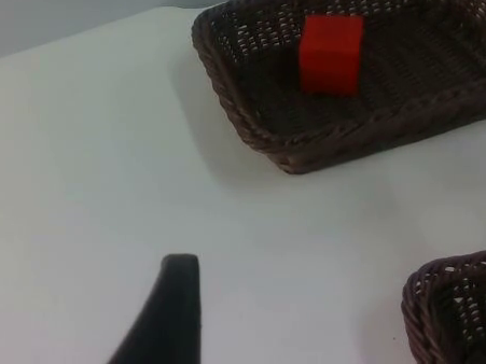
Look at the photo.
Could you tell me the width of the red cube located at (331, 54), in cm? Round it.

Approximately 5 cm

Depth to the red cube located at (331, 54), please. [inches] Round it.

Approximately 22 in

